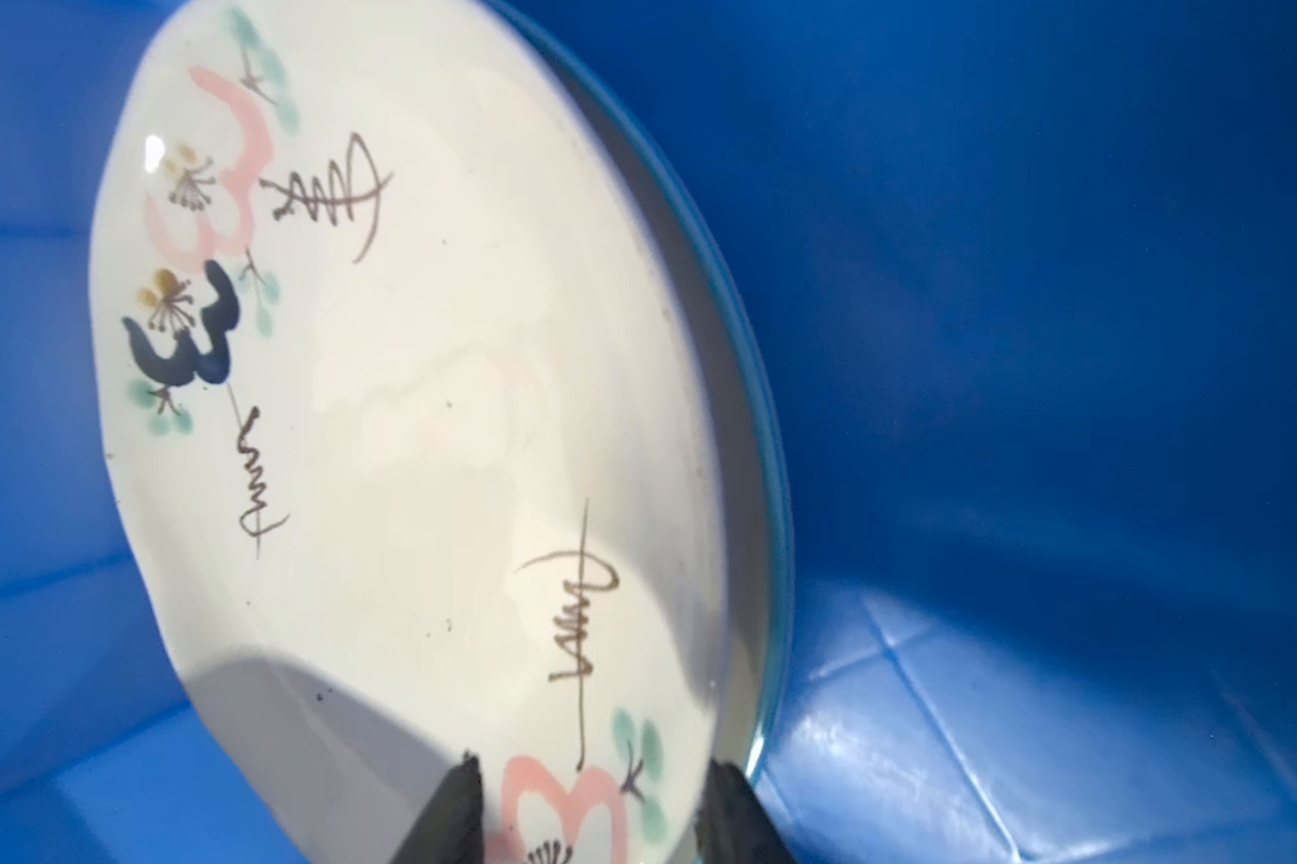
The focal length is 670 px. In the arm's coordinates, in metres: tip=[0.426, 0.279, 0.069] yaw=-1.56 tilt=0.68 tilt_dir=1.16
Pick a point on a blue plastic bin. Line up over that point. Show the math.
Blue plastic bin: at (1094, 121)
Where the gripper would land: (660, 722)
Gap right in the image ≈ 0.048 m
Gap up in the image ≈ 0.086 m
Image right, in the arm's axes = (cos(yaw), sin(yaw)) = (cos(-1.56), sin(-1.56)) = (0.011, -1.000)
Image up, in the arm's axes = (-sin(yaw), cos(yaw)) = (1.000, 0.011)
Move = gap right × image right + gap up × image up = 0.048 × (0.011, -1.000) + 0.086 × (1.000, 0.011) = (0.087, -0.047) m
Goal = tip + move = (0.426, 0.279) + (0.087, -0.047) = (0.513, 0.232) m
Length of the move = √(0.087² + (-0.047)²) = 0.099 m
Already lined up (within 0.02 m)? 0.099 ≥ 0.02, so no
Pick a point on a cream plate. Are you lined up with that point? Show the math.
Cream plate: at (404, 386)
Where the gripper would land: (660, 722)
Gap right in the image ≈ -0.069 m
Gap up in the image ≈ 0.046 m
Image right, in the arm's axes = (cos(yaw), sin(yaw)) = (cos(-1.56), sin(-1.56)) = (0.011, -1.000)
Image up, in the arm's axes = (-sin(yaw), cos(yaw)) = (1.000, 0.011)
Move = gap right × image right + gap up × image up = -0.069 × (0.011, -1.000) + 0.046 × (1.000, 0.011) = (0.045, 0.070) m
Goal = tip + move = (0.426, 0.279) + (0.045, 0.070) = (0.471, 0.349) m
Length of the move = √(0.045² + 0.070²) = 0.083 m
Lined up (within 0.02 m)? 0.083 ≥ 0.02, so no
